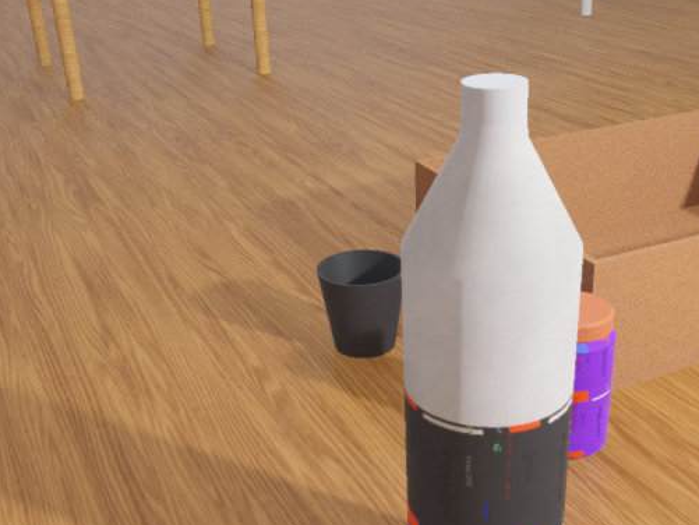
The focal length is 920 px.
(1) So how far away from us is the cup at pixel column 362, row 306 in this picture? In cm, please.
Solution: 78.6 cm
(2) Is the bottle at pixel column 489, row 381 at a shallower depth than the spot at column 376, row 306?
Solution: yep
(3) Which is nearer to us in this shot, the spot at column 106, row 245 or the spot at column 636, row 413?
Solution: the spot at column 636, row 413
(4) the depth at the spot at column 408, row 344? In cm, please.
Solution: 45.4 cm
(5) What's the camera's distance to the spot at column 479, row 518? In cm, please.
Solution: 46.1 cm
